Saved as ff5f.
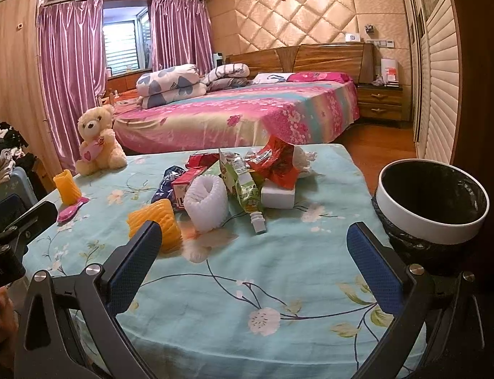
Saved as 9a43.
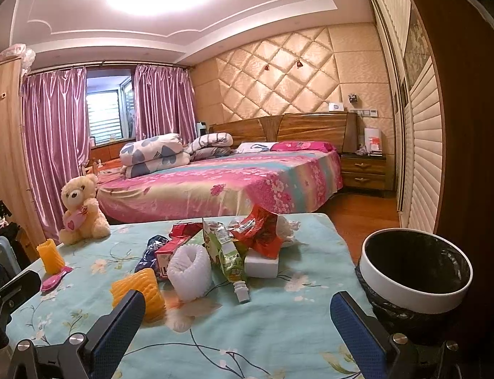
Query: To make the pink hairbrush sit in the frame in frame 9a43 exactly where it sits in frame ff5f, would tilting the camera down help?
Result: yes
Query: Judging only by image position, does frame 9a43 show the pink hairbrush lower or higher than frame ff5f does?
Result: lower
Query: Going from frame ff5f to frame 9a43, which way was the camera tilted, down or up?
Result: up
